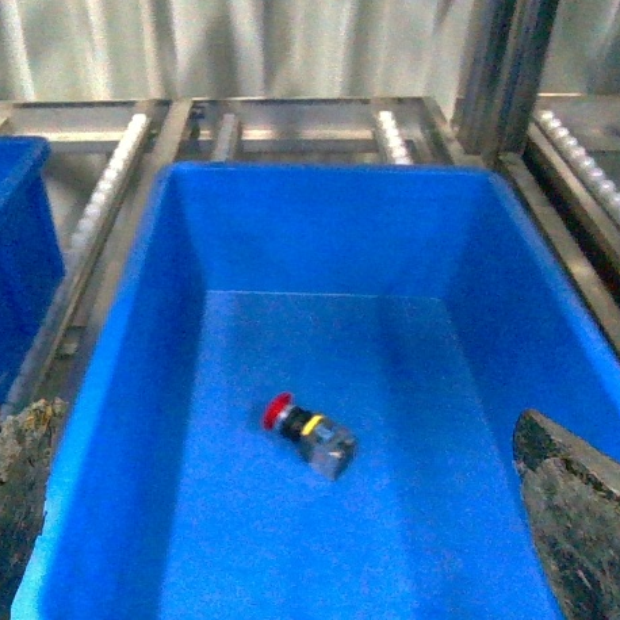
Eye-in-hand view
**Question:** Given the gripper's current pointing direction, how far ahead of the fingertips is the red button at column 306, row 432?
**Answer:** Looks like 26.8 centimetres.

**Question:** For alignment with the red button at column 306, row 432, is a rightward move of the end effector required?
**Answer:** yes

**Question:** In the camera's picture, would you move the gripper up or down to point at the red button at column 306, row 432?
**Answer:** The answer is down.

